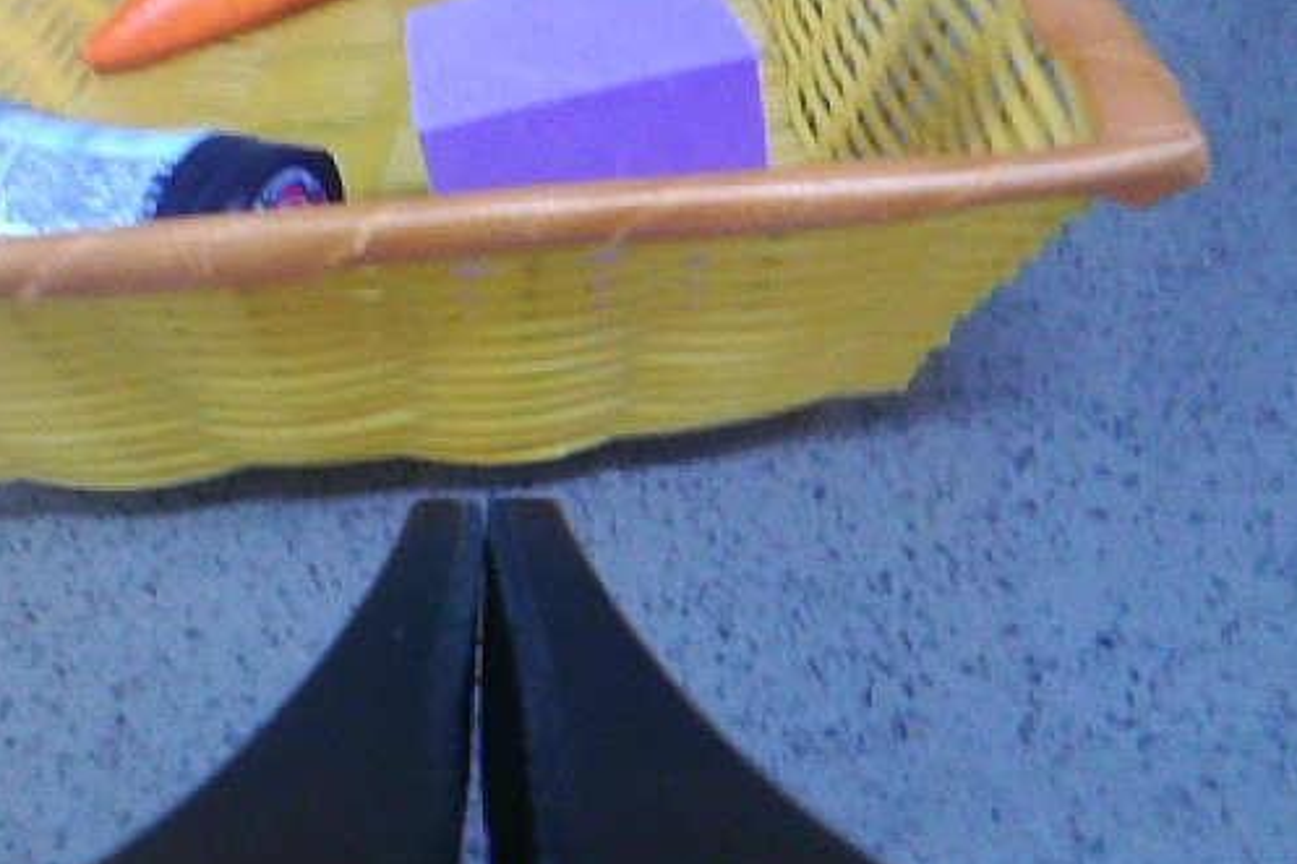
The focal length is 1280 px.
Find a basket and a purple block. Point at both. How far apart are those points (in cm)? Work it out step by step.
Basket: at (964, 90), depth ~ 24.1 cm
Purple block: at (604, 69), depth ~ 22.7 cm
Offset in the image plane ~ 6.8 cm
Depth offset = 24.1 - 22.7 = 1.4 cm
Total distance = sqrt(offset in the image plane**2 + depth offset**2) = sqrt(6.8**2 + 1.4**2) = 6.9 cm
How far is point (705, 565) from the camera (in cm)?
22.7
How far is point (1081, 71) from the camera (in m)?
0.199
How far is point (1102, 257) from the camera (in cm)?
28.0
